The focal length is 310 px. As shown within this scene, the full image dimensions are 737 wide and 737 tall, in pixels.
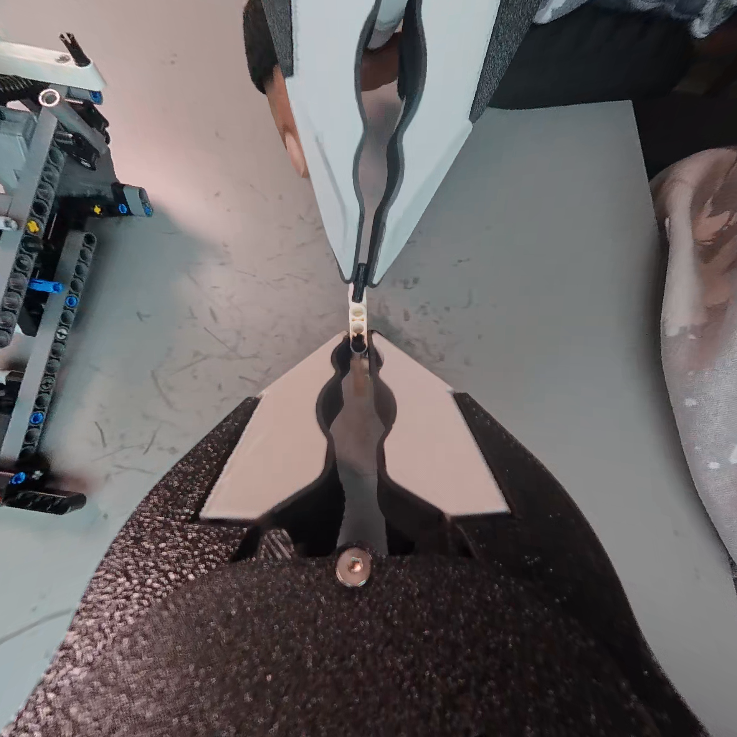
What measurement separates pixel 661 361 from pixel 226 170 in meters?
0.28

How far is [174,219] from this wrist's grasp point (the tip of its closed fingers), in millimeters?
136

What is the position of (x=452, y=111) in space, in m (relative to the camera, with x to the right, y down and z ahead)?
(0.028, -0.086, 0.103)

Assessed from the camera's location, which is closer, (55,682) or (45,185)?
(55,682)

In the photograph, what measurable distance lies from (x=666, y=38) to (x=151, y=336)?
379 mm

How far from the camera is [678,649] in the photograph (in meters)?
0.14

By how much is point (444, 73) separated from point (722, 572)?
9.48 inches

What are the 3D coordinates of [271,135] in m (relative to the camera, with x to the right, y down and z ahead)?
(-0.062, -0.148, 0.197)

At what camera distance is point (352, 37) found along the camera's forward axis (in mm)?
92

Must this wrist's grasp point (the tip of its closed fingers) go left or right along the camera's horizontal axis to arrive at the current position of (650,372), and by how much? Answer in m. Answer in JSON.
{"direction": "right", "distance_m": 0.153}

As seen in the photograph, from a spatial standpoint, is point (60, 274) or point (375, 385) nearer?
point (375, 385)

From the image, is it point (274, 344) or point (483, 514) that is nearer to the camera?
point (483, 514)

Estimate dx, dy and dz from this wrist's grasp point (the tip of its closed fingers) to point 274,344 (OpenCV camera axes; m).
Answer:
(-0.050, 0.001, 0.011)

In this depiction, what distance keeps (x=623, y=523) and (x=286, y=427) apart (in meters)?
0.17

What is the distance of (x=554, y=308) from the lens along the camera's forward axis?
0.18 metres

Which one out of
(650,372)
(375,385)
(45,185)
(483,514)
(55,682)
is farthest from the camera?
(650,372)

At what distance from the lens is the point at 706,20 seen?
21.2 cm

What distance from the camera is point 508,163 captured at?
200 millimetres

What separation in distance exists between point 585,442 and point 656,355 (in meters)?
0.07

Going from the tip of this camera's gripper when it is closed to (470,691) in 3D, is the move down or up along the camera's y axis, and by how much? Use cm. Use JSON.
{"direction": "down", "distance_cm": 5.6}

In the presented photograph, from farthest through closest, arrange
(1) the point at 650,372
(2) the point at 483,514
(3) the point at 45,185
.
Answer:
(1) the point at 650,372 > (3) the point at 45,185 > (2) the point at 483,514

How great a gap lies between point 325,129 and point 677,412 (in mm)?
191

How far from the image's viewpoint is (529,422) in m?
0.16

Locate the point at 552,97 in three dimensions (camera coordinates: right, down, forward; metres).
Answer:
(0.123, -0.182, 0.207)

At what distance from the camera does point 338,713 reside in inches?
1.49

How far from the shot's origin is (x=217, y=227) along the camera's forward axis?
0.18 metres

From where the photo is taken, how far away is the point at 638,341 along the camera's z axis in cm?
17.2
